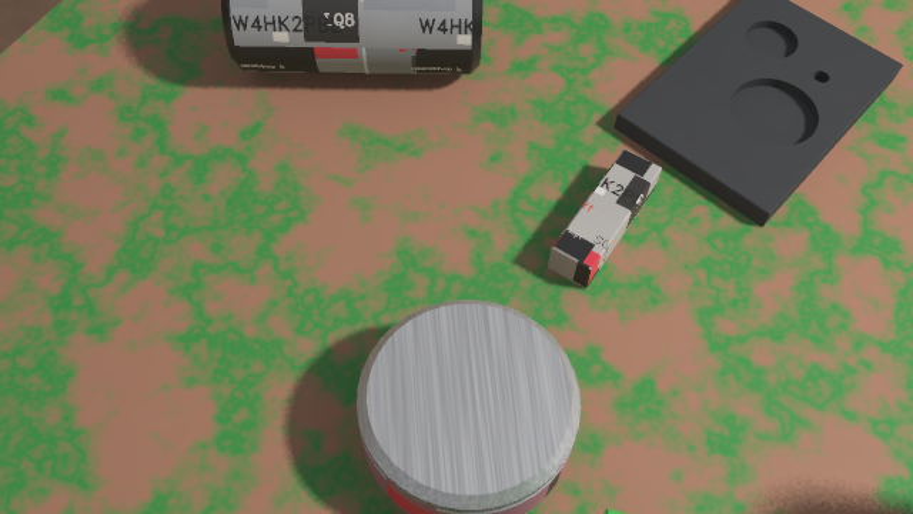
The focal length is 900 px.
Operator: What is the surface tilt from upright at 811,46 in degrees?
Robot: 90°
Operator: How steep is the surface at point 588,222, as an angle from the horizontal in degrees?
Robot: 0°
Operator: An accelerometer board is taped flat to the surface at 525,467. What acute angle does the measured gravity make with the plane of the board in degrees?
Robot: 90°
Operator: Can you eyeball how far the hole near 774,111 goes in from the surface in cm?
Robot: 0.6 cm
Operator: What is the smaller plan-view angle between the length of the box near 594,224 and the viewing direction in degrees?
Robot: 32°
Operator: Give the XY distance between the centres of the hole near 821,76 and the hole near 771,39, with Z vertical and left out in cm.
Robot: 3.3 cm
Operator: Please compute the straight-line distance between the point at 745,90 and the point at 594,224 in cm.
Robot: 12.7 cm
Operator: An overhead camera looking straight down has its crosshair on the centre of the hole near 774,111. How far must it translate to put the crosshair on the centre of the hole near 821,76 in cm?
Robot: 3.7 cm
